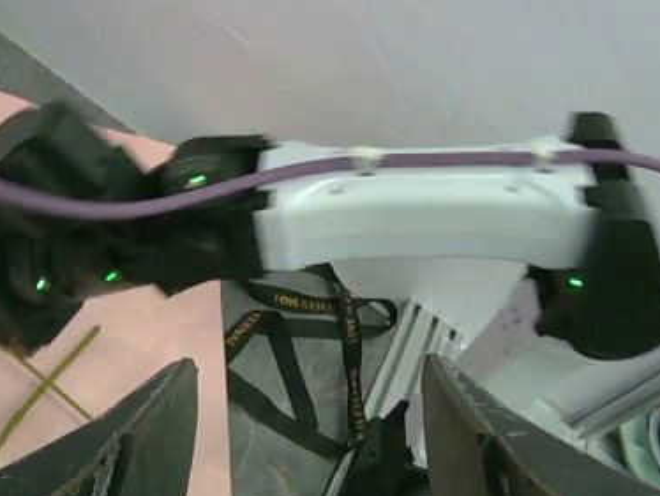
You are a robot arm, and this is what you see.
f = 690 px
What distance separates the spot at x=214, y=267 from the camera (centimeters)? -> About 38 cm.
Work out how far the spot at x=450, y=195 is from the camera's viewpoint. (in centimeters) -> Somewhere near 36 cm.
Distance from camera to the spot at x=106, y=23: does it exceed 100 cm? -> No.
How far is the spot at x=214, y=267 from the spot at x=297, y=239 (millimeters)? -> 49 mm
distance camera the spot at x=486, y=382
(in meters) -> Looks like 0.48 m.
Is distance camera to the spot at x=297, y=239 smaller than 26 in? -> Yes.
